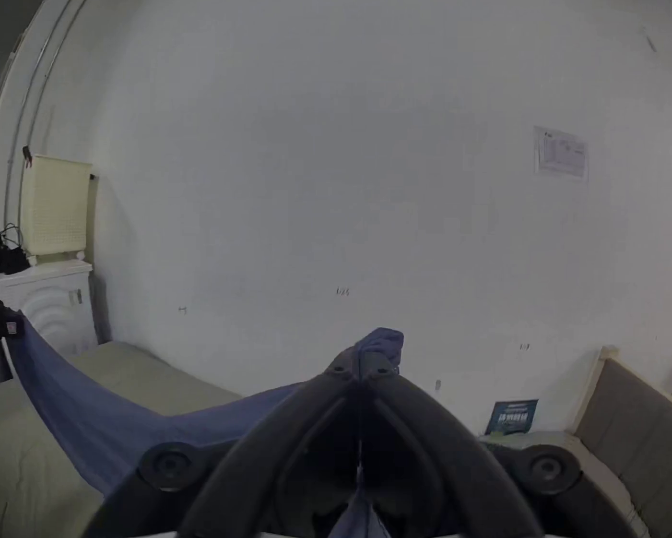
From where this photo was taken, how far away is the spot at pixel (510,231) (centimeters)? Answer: 68.7 centimeters
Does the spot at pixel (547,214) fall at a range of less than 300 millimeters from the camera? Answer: no
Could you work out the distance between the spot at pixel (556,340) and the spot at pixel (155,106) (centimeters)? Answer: 183.1 centimeters
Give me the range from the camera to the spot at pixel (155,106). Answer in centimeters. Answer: 90.4 centimeters
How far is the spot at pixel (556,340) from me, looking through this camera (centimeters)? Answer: 69.2 centimeters
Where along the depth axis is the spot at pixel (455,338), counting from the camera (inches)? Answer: 30.2 inches
